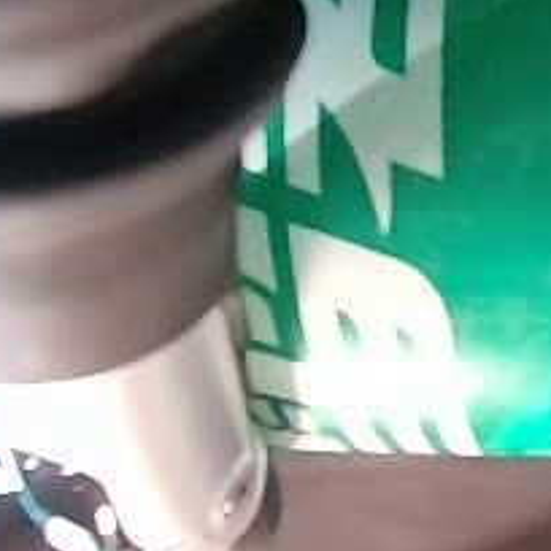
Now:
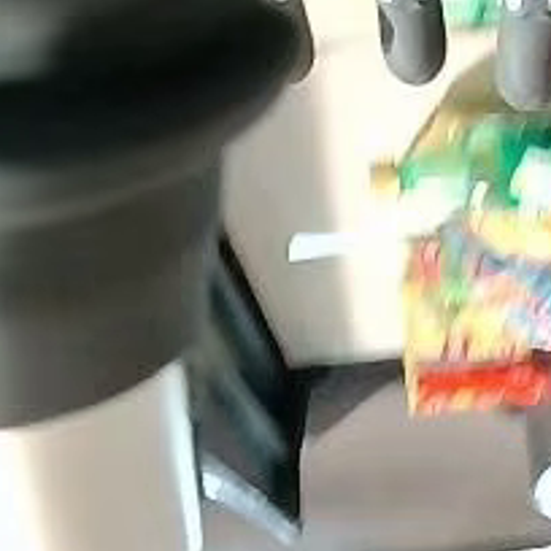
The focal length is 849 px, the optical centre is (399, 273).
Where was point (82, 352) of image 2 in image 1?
on the gripper
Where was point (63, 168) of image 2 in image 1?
on the gripper
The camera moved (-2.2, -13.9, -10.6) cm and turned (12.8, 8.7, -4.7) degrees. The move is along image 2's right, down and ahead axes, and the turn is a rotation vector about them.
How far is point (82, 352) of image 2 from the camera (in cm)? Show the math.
In image 1: it moves with the camera, so can't triangulate
Estimated depth: about 8.2 cm
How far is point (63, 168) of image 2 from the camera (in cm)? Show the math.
In image 1: it moves with the camera, so can't triangulate
Estimated depth: about 6.3 cm
